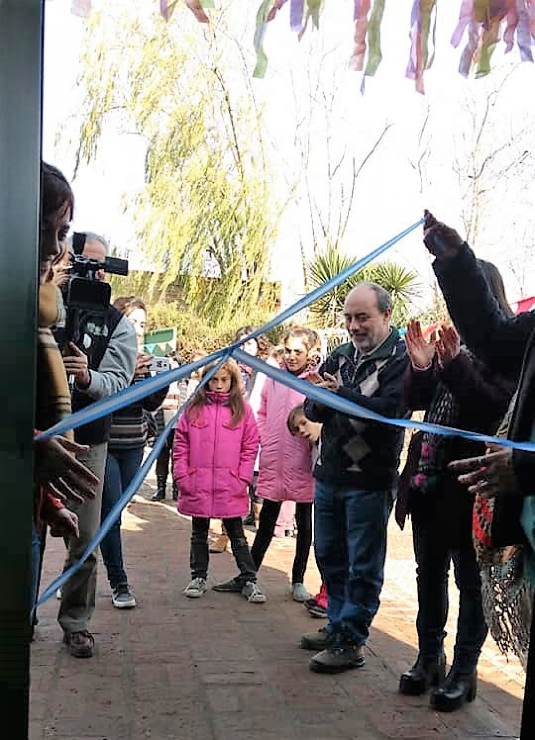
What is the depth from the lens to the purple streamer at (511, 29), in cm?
206.4
